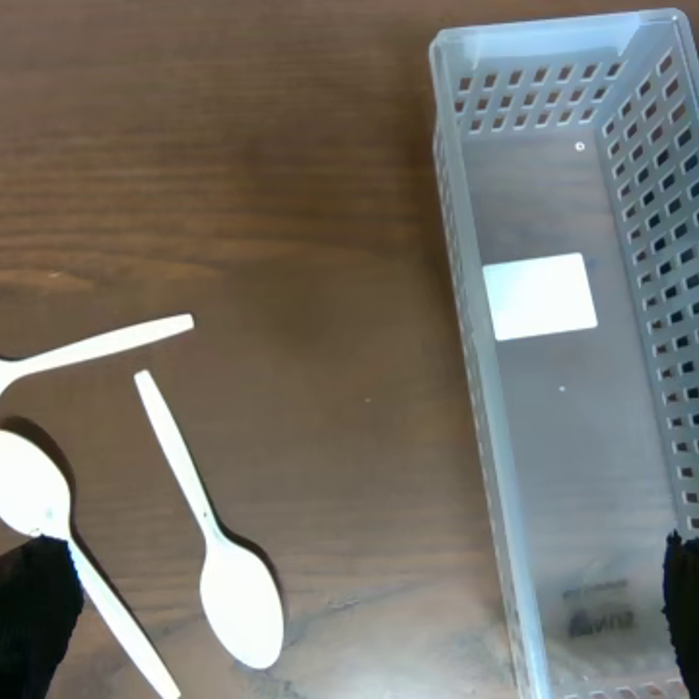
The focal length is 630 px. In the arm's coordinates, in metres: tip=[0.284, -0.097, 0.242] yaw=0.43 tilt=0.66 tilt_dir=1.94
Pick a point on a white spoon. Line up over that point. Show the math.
White spoon: at (24, 484)
Going straight down, the gripper lands at: (337, 507)
Gap right in the image: about -0.165 m
Gap up in the image: about 0.011 m
Image right, in the arm's axes = (cos(yaw), sin(yaw)) = (cos(0.43), sin(0.43)) = (0.909, 0.417)
Image up, in the arm's axes = (-sin(yaw), cos(yaw)) = (-0.417, 0.909)
Move = gap right * image right + gap up * image up = -0.165 * (0.909, 0.417) + 0.011 * (-0.417, 0.909) = (-0.155, -0.059) m
New position = tip + move = (0.284, -0.097) + (-0.155, -0.059) = (0.129, -0.156) m
Distance to move = sqrt((-0.155)^2 + (-0.059)^2) = 0.166 m
Lined up to begin with (within 0.02 m)? 0.166 >= 0.02, so no
